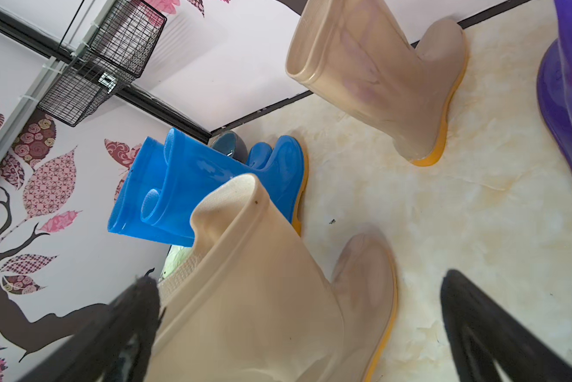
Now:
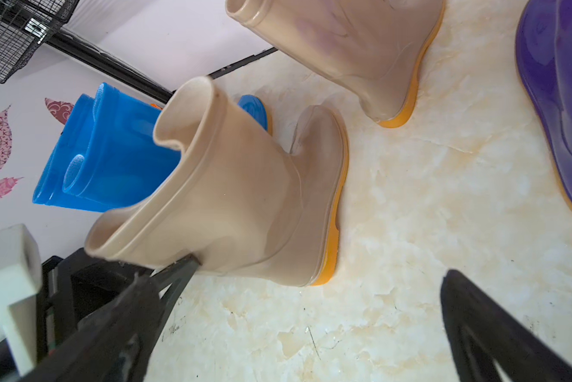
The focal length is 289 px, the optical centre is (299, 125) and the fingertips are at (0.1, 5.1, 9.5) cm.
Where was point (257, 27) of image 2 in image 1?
[312, 85]
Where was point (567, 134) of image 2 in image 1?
out of view
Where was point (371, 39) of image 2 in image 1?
[403, 88]
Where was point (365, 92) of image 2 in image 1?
[399, 134]
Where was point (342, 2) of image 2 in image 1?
[376, 59]
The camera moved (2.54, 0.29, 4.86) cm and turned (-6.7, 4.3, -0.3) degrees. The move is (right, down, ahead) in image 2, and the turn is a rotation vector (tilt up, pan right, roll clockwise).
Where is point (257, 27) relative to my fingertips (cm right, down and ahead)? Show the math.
In image 1: (312, 85)
Lens distortion: small
With the camera's turn undone = (312, 85) rotated by (6.7, -4.3, 0.3) degrees = (291, 50)
Shift in x = 291 − 257 = 34 px
Pixels from centre = 291 − 299 = -8 px
Depth = (focal length × move right − pixels from centre × move ahead) / shift = (289 × 2.54 − (-8) × 4.86) / 34 = (734.06 − (-38.88)) / 34 = 772.94 / 34 = 22.7 cm
Right of the camera ≈ -3.2 cm
Down from the camera ≈ -7.2 cm
From the fingertips = (right, down, depth) − fingertips = (-3.2, -7.2, 22.7) − (0.1, 5.1, 9.5) = (-3.3, -12.3, 13.2) cm
Between the fingers? no
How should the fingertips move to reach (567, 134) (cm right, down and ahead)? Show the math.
In image 1: out of view, so can't triangulate
Estimated depth ≈ 21.2 cm
Right of the camera = (x − centre x) × depth / focal length = (567 − 299) × 21.2 / 289 = 19.7 cm
Down from the camera = (y − centre y) × depth / focal length = (134 − 125) × 21.2 / 289 = 0.7 cm
From the fingertips = (right, down, depth) − fingertips = (19.7, 0.7, 21.2) − (0.1, 5.1, 9.5) = (19.6, -4.4, 11.7) cm
Between the fingers? no
